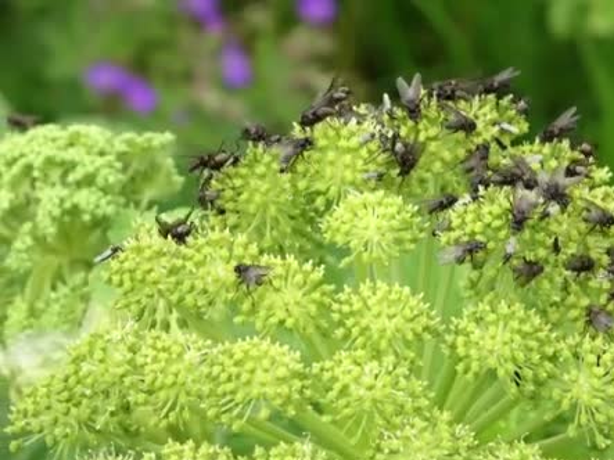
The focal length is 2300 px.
**Question:** If you measured straight from the thick stem at column 326, row 434 to the green stem at column 523, row 428 with a ruler, what would you get?
1. 3.1 centimeters
2. 6.4 centimeters
**Answer:** 1

**Question:** If you measured straight from the black fly at column 325, row 104 to the spot at pixel column 542, row 280 with a ruler, what would you get?
1. 2.6 centimeters
2. 5.2 centimeters
3. 10.4 centimeters
4. 1.3 centimeters
**Answer:** 2

**Question:** If you measured straight from the spot at pixel column 593, row 320 to the spot at pixel column 532, row 164 with a ruler, what would you get?
1. 1.9 centimeters
2. 0.7 centimeters
3. 3.0 centimeters
4. 1.2 centimeters
**Answer:** 3

**Question:** please estimate depth for the spot at pixel column 542, row 280
1. 35.7 centimeters
2. 57.0 centimeters
3. 14.0 centimeters
4. 22.4 centimeters
**Answer:** 1

